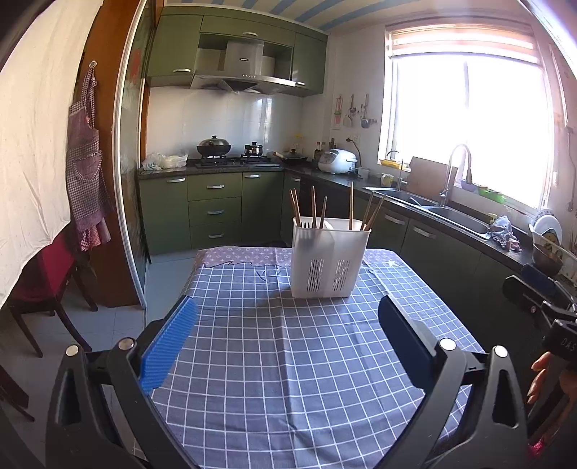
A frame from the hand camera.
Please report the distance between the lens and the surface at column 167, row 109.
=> 1702 millimetres.
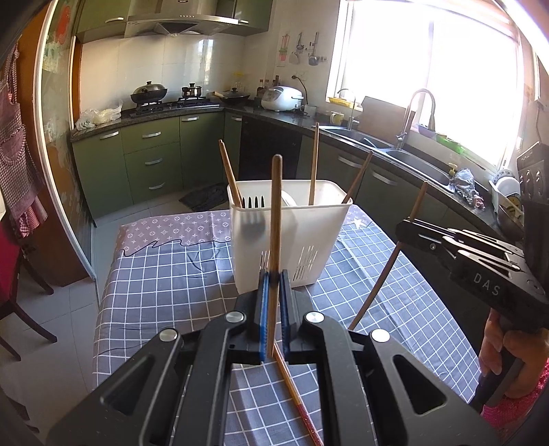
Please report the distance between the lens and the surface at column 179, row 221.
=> 433 millimetres.
